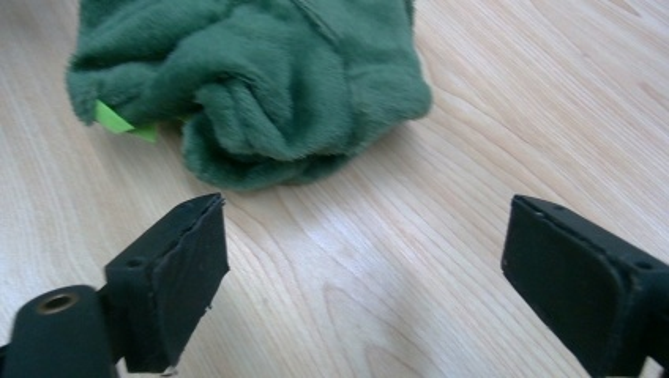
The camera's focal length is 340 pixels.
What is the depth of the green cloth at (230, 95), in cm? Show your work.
Actual size ~ 14.2 cm
Opposite edges: (70, 95), (429, 95)
Size in pixels = 429 - 70 = 359 px
Depth = focal length * actual size / size in pixels = 340 * 14.2 / 359 = 13.4 cm
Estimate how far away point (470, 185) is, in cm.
17.0
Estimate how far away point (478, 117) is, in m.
0.188
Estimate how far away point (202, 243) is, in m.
0.081
